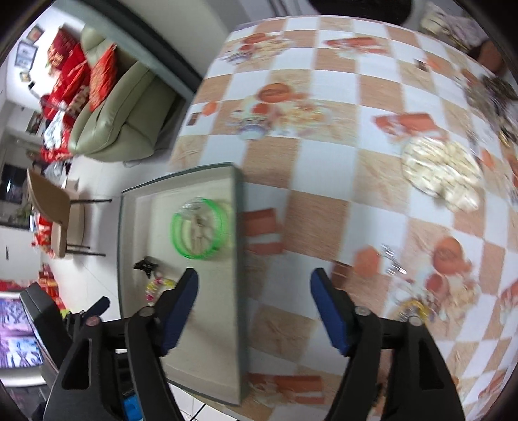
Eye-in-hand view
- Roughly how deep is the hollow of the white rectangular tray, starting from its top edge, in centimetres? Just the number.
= 3
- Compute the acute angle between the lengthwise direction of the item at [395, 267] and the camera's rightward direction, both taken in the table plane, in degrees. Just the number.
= 55
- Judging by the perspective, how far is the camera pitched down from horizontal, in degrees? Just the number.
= 68
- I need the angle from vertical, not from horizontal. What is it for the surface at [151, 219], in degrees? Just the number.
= 89
